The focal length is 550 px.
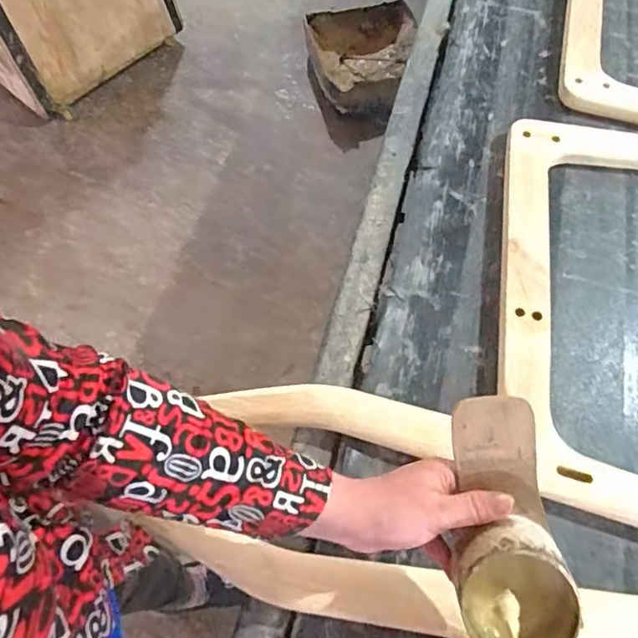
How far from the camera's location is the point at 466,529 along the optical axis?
43.5 centimetres

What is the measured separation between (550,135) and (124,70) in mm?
1406

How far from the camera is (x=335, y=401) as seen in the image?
1.938 ft

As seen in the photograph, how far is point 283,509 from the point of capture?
409 millimetres

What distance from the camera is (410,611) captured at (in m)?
0.525

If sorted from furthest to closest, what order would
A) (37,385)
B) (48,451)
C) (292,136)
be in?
1. (292,136)
2. (48,451)
3. (37,385)

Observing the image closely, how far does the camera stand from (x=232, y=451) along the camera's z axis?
0.400 m

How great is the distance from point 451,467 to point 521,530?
0.207 feet

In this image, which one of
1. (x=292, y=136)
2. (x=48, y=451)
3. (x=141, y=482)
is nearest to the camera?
(x=48, y=451)

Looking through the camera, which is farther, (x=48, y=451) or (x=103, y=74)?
(x=103, y=74)

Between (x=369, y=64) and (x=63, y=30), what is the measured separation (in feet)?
3.028

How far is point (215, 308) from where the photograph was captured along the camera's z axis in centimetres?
144.8

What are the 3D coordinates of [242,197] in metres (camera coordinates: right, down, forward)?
(-0.223, -0.362, 1.560)

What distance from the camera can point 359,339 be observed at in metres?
0.656

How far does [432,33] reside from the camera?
837 millimetres

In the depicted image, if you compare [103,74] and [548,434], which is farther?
[103,74]

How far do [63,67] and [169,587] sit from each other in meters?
1.333

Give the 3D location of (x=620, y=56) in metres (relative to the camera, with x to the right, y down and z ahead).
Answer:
(0.484, -0.421, 0.799)

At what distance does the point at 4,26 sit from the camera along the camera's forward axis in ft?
4.244

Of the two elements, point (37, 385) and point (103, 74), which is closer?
point (37, 385)

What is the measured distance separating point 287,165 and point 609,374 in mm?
1192

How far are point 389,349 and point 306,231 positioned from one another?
3.023 feet

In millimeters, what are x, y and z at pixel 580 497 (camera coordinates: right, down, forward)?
(256, 167, 563)
